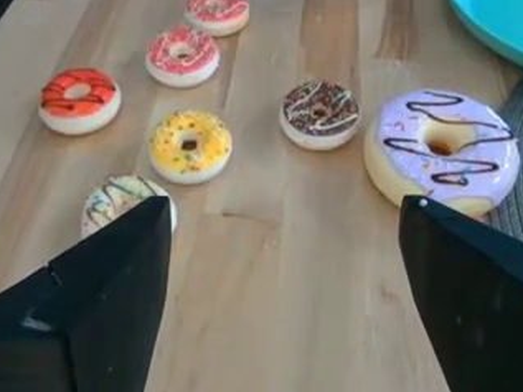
### Does the yellow donut seen at (192,135) stretch wider than 30 millimetres?
Yes.

### Depth estimate for the lilac donut seen at (441,154), please. (in mm)
308

